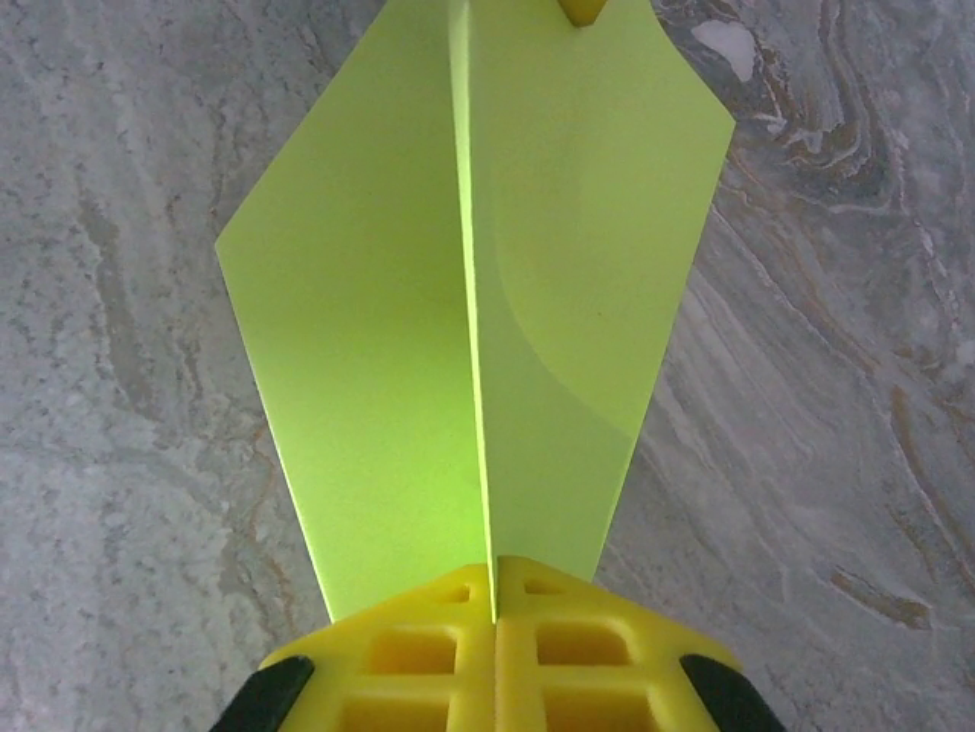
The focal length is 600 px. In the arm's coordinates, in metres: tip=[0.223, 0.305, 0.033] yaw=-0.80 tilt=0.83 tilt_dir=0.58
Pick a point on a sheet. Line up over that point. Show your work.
Sheet: pixel (383, 305)
Spot straight below the gripper: (477, 593)
Error right in the image ≈ -0.019 m
Error up in the image ≈ 0.052 m
Image right, in the arm's axes = (cos(yaw), sin(yaw)) = (cos(-0.80), sin(-0.80)) = (0.697, -0.717)
Image up, in the arm's axes = (-sin(yaw), cos(yaw)) = (0.717, 0.697)
Move = error right × image right + error up × image up = -0.019 × (0.697, -0.717) + 0.052 × (0.717, 0.697) = (0.024, 0.050) m
New position = tip + move = (0.223, 0.305) + (0.024, 0.050) = (0.247, 0.355) m
Length of the move = √(0.024² + 0.050²) = 0.055 m
Lined up before the move (within 0.02 m)? 0.055 ≥ 0.02, so no
